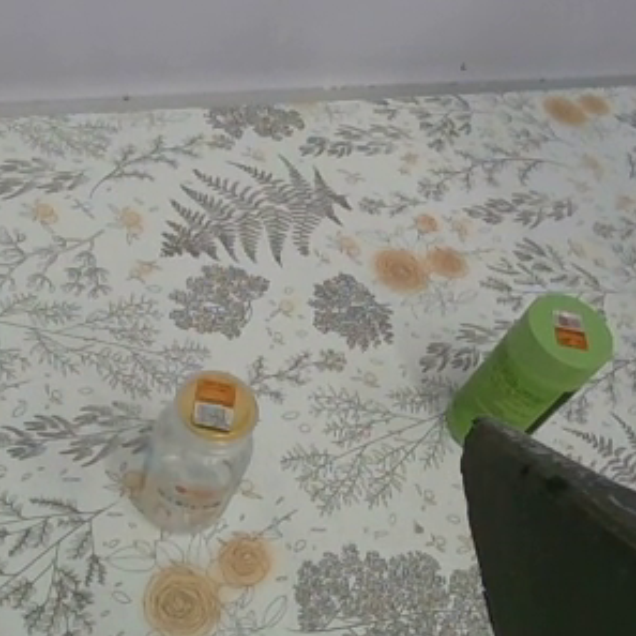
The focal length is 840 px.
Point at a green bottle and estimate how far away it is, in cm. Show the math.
Location: (555, 345)
Endpoints: (497, 346), (557, 406)
Span in pixels = sqrt((557 - 497)^2 + (406 - 346)^2) = 85 px
Real span: about 4.6 cm
Depth = focal length * real span / span in pixels = 840 * 4.6 / 85 = 45.5 cm
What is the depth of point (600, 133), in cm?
75.2
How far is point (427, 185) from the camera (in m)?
0.659
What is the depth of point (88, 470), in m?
0.458
